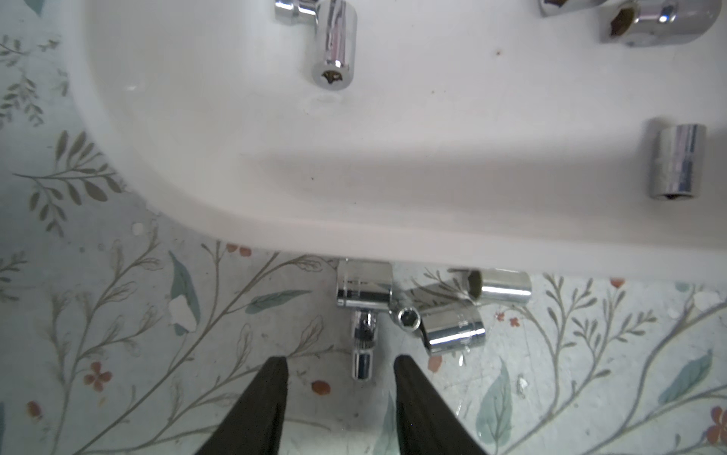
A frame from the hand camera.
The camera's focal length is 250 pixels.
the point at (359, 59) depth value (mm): 110
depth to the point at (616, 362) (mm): 101
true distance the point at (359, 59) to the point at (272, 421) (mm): 126
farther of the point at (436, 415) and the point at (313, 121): point at (313, 121)
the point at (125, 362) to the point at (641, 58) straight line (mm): 247
